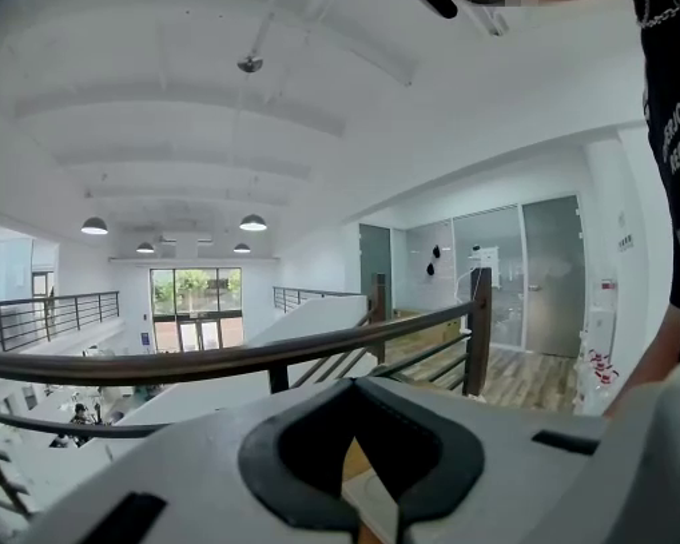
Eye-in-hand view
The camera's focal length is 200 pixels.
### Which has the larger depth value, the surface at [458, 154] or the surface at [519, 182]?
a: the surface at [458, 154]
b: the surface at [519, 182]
b: the surface at [519, 182]

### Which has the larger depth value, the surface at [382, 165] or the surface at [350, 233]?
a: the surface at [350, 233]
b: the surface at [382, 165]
a: the surface at [350, 233]

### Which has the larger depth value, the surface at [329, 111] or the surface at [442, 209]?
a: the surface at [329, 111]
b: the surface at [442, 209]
b: the surface at [442, 209]

